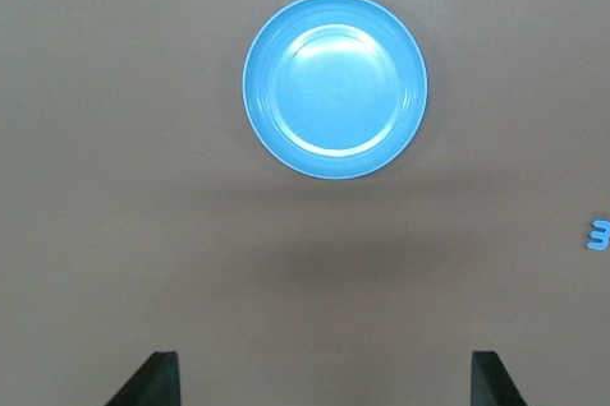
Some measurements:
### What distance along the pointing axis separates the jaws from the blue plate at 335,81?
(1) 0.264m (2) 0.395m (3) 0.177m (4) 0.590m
(2)

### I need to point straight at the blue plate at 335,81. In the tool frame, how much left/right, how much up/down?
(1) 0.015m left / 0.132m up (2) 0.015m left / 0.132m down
(1)

